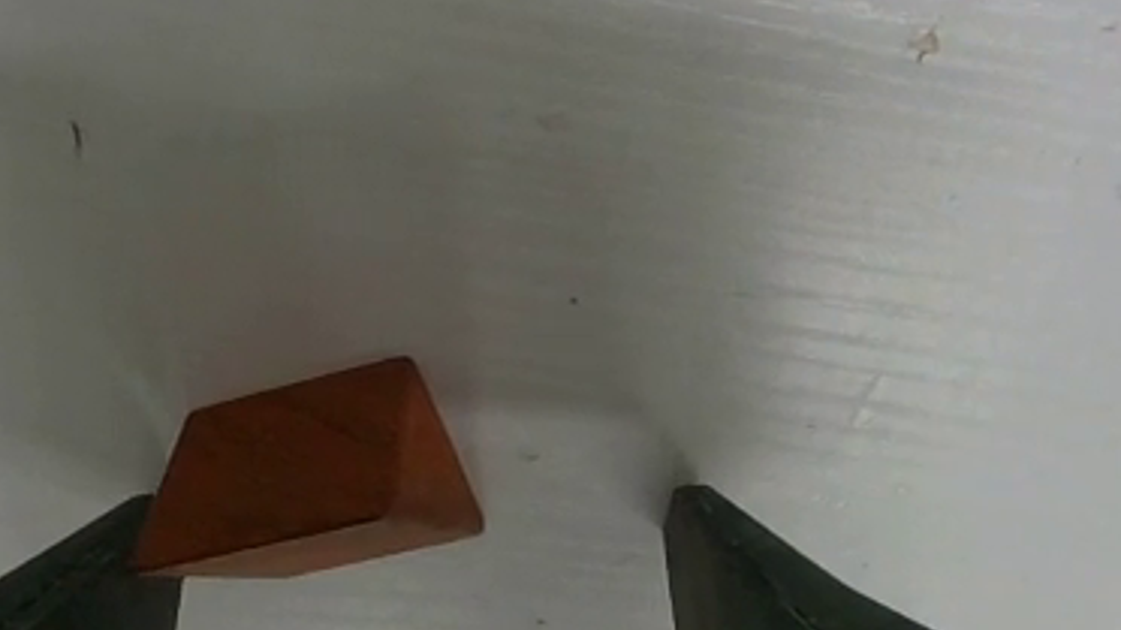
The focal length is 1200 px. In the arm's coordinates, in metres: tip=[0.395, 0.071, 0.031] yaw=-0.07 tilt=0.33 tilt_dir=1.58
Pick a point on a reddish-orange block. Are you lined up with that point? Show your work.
Reddish-orange block: pixel (332, 471)
Spot straight below the gripper: (422, 515)
Offset right in the image ≈ -0.007 m
Offset up in the image ≈ 0.021 m
Image right, in the arm's axes = (cos(yaw), sin(yaw)) = (cos(-0.07), sin(-0.07)) = (0.998, -0.070)
Image up, in the arm's axes = (-sin(yaw), cos(yaw)) = (0.070, 0.998)
Move = offset right · image right + offset up · image up = -0.007 · (0.998, -0.070) + 0.021 · (0.070, 0.998) = (-0.006, 0.021) m
Goal = tip + move = (0.395, 0.071) + (-0.006, 0.021) = (0.389, 0.092) m
Length of the move = √((-0.006)² + 0.021²) = 0.022 m
Lined up (within 0.02 m)? 0.022 ≥ 0.02, so no
